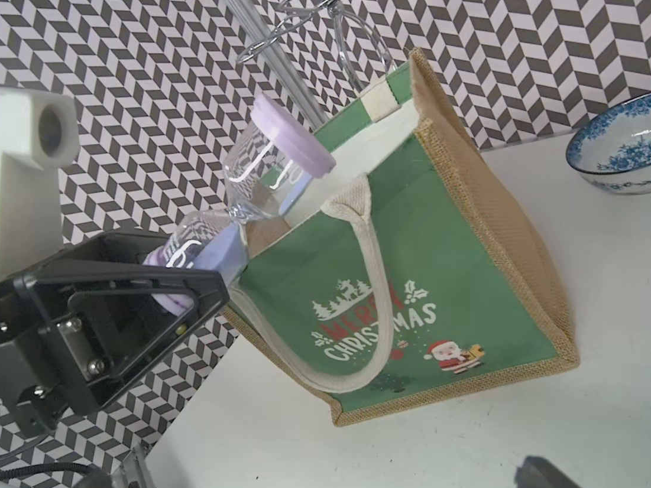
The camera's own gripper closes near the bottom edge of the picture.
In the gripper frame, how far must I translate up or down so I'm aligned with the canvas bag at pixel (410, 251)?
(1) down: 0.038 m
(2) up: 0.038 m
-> 1
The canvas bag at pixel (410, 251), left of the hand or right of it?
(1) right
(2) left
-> 1
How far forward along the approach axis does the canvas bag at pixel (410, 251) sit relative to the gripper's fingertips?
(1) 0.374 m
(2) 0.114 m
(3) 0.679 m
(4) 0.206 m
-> 4
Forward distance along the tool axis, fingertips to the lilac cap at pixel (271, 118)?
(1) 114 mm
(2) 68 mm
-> 1
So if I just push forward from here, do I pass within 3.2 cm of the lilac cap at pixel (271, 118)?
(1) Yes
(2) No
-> 2
